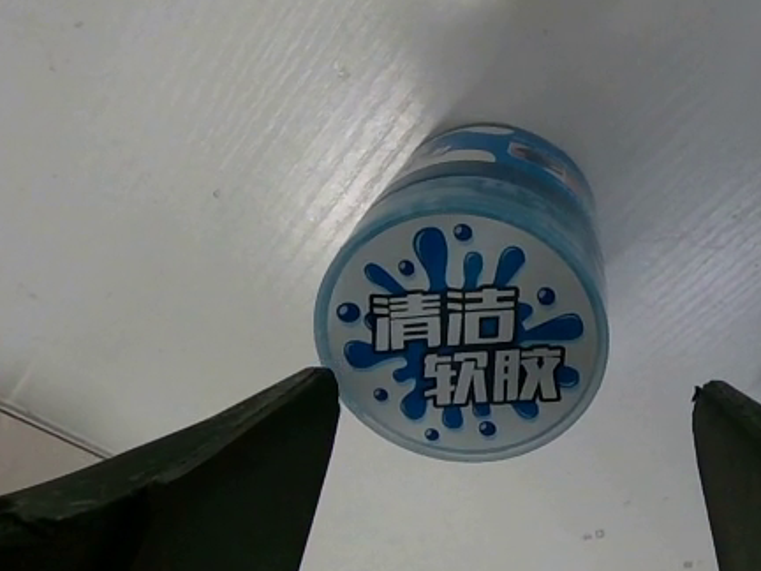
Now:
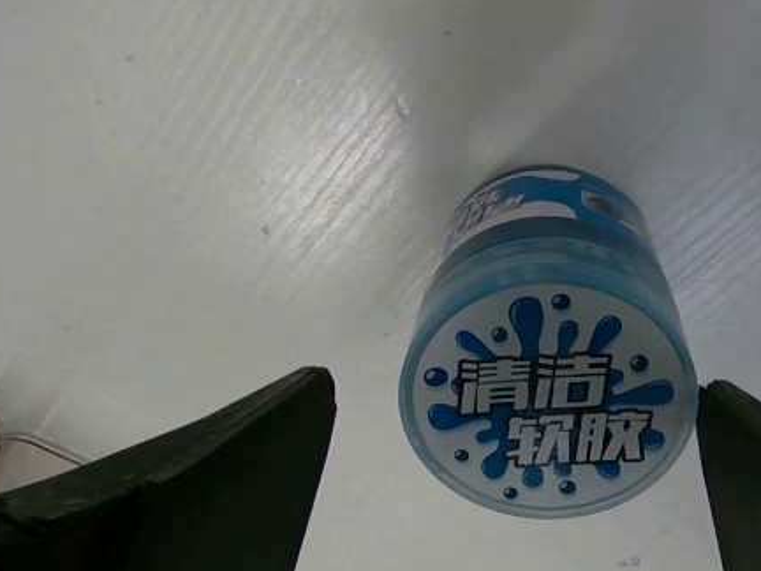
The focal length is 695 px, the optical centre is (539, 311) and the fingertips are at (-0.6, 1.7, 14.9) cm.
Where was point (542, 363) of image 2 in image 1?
[450, 297]
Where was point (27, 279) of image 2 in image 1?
out of view
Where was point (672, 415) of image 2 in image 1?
[583, 350]
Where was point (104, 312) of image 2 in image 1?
[67, 280]
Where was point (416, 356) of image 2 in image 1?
[328, 291]
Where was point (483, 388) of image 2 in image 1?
[396, 324]
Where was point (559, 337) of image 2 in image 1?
[464, 269]
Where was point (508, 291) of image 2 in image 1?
[410, 222]
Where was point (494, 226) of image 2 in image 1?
[414, 171]
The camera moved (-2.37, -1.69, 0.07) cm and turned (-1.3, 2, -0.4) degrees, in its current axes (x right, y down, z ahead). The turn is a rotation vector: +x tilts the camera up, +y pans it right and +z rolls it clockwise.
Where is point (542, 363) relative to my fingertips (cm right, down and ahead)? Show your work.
Match in image 1: (450, 297)
Lens distortion: small
With the camera's turn undone = (450, 297) rotated by (1.3, -2, 0.4) degrees = (425, 280)
Shift in x = 425 - 542 = -117 px
Pixels from centre = 425 - 539 = -114 px
Depth = (focal length * move right - pixels from centre * move ahead) / shift = (695 * (-2.37) - (-114) * 0.07) / (-117) = (-1647.15 - (-7.98)) / (-117) = -1639.17 / (-117) = 14.0 cm
Right of the camera = (x - centre x) * depth / focal length = (542 - 539) * 14.0 / 695 = 0.1 cm
Down from the camera = (y - centre y) * depth / focal length = (363 - 311) * 14.0 / 695 = 1.0 cm
From the fingertips = (right, down, depth) - fingertips = (0.1, 1.0, 14.0) - (-0.6, 1.7, 14.9) = (0.7, -0.7, -0.9) cm
Is that point where the fingertips would close? maybe
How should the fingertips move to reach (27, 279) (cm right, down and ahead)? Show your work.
Match in image 1: out of view, so can't triangulate
Depth: about 21.0 cm
Right of the camera: about -15.7 cm
Down from the camera: about -1.0 cm
From the fingertips = (right, down, depth) - fingertips = (-15.7, -1.0, 21.0) - (-0.6, 1.7, 14.9) = (-15.1, -2.7, 6.1) cm
Is that point where the fingertips would close? no
